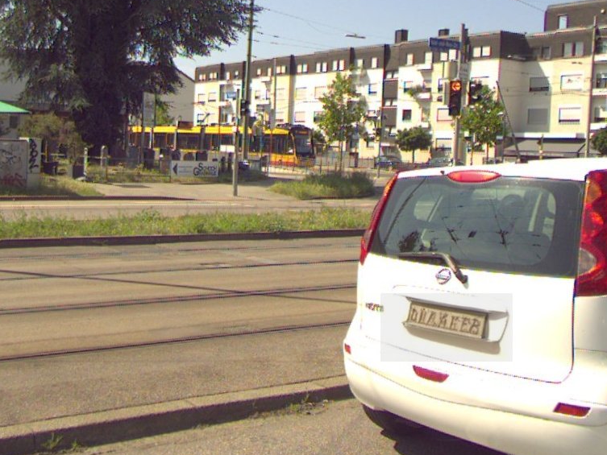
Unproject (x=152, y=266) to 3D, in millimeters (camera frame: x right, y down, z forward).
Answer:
(-1805, 456, 9380)

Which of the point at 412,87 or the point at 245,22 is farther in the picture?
the point at 412,87

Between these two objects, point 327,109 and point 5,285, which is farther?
point 327,109

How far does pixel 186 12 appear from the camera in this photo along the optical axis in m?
33.9

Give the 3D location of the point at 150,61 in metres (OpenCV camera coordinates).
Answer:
(-7.47, -7.75, 37.72)

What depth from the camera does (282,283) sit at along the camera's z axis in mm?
9036

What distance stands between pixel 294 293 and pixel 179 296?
126cm

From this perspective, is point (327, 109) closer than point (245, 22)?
No

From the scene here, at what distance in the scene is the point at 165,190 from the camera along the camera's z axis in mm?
24237

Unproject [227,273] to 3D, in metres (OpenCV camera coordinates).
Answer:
(-0.89, 0.51, 9.17)

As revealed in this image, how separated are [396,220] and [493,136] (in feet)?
208

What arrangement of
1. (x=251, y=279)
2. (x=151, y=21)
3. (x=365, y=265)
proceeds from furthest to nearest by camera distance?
(x=151, y=21) → (x=251, y=279) → (x=365, y=265)

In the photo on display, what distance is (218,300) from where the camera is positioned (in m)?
7.79

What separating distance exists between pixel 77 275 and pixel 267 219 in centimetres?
563

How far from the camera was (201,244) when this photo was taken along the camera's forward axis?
11.7 m

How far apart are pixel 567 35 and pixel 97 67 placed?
5025cm

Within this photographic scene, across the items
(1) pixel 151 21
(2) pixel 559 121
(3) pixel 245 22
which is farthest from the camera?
(2) pixel 559 121

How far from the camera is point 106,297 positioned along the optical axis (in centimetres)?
757

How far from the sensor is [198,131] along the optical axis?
71.8 m

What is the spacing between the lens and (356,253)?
4.30 m

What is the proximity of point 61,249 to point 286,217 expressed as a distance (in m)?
5.24

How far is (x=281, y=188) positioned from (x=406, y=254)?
2477 centimetres

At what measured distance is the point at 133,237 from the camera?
11.9 meters
